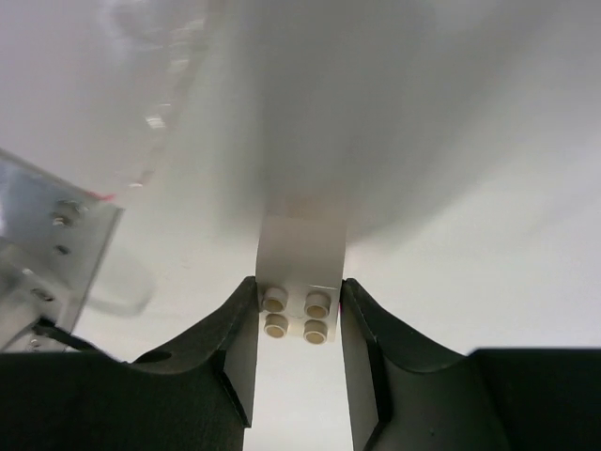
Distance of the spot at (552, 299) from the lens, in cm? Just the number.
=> 18.1
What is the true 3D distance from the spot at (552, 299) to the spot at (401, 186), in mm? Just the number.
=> 105
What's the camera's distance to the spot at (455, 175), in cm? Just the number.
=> 13.9
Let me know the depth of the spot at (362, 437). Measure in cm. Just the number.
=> 9.3
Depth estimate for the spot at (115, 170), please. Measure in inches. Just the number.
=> 5.7
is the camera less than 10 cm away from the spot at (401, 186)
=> No.
